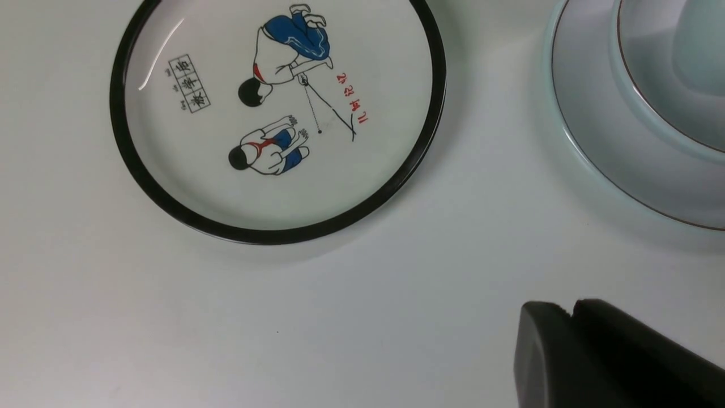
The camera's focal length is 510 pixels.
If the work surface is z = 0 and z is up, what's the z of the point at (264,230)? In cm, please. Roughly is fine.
2
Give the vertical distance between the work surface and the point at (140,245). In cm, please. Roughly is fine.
0
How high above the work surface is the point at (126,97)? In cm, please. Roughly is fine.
2
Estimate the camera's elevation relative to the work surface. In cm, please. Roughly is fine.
29
